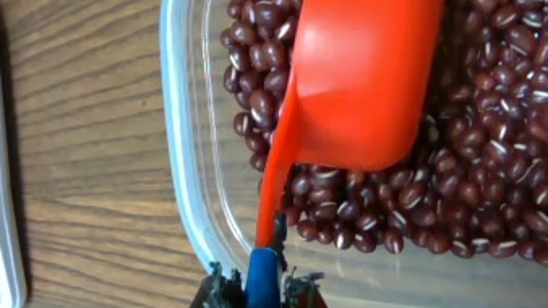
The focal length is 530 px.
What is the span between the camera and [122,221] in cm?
25.9

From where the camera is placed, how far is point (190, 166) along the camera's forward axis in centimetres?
13.8

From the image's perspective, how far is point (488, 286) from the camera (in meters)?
0.174

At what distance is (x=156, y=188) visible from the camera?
9.67 inches

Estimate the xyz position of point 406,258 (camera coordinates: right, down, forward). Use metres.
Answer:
(0.046, 0.036, 0.187)

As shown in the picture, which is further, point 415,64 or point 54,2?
point 54,2

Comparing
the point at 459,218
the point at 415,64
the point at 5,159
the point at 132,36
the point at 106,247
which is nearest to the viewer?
the point at 415,64

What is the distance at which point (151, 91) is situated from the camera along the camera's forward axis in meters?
0.242

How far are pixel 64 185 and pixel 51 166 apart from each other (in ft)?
0.047

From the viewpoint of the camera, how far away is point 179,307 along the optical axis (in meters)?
0.245

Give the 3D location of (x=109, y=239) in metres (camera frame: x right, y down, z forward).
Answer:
(-0.082, 0.042, 0.265)

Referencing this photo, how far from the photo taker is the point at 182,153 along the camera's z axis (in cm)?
13.8

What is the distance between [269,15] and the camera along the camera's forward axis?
140 millimetres

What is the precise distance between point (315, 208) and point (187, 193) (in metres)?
0.040

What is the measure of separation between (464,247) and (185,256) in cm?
13.5

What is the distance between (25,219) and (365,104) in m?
0.244

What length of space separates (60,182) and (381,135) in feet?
0.682

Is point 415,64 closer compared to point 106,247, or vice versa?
point 415,64

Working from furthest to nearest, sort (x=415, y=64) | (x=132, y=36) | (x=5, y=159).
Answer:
(x=5, y=159) → (x=132, y=36) → (x=415, y=64)

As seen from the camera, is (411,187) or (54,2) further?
(54,2)

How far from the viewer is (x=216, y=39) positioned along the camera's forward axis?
14.1 centimetres

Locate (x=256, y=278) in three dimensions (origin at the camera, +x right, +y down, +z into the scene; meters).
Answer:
(-0.003, 0.020, 0.086)
